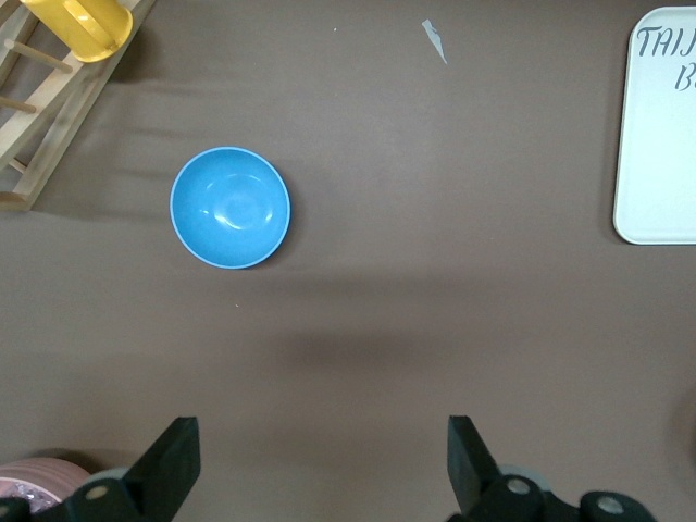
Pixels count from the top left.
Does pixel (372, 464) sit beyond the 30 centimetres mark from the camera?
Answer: Yes
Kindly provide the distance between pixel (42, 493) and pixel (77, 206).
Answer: Best guess: 34.5 centimetres.
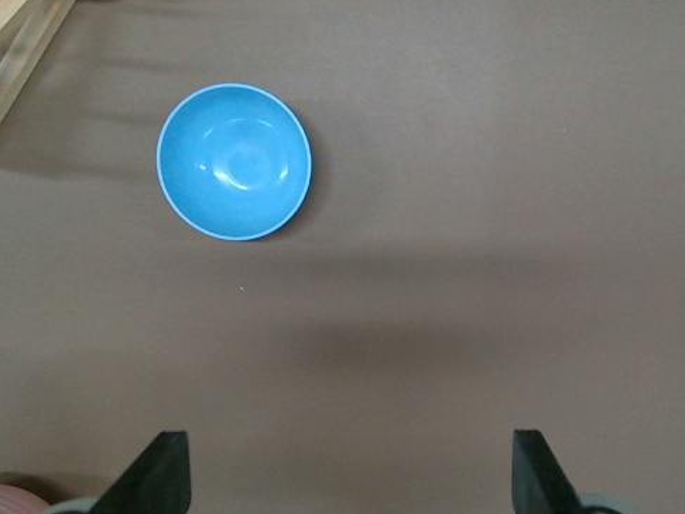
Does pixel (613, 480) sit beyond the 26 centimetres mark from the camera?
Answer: Yes
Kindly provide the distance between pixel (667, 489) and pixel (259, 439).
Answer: Best guess: 42.6 centimetres.
